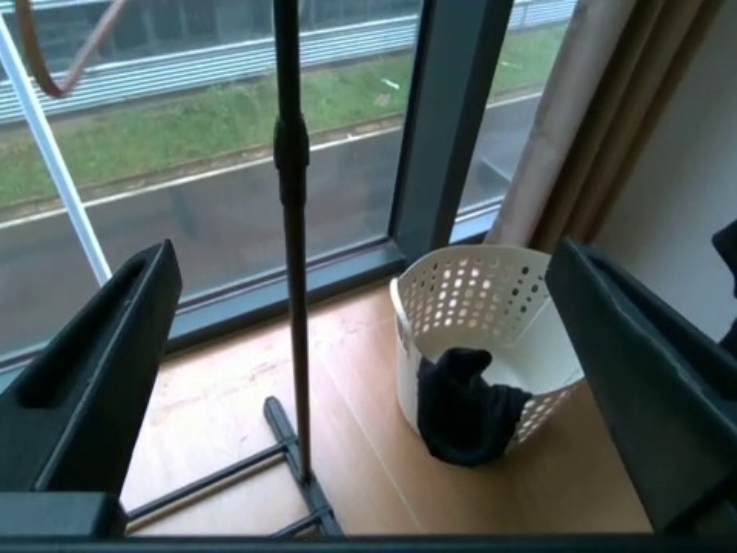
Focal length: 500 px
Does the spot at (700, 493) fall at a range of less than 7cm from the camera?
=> no
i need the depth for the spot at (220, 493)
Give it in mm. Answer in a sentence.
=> The distance between the lens and the spot at (220, 493) is 735mm.
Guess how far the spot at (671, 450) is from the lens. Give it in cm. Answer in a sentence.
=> From the lens, the spot at (671, 450) is about 14.0cm away.
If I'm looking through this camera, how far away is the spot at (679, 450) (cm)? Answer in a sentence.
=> From the viewpoint of this photo, the spot at (679, 450) is 13.7cm away.
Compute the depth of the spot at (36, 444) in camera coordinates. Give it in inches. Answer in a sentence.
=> Looking through the camera, the spot at (36, 444) is about 4.4in away.
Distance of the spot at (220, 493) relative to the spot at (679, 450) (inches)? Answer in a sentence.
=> As the crow flies, the spot at (679, 450) to the spot at (220, 493) is 28.7in.
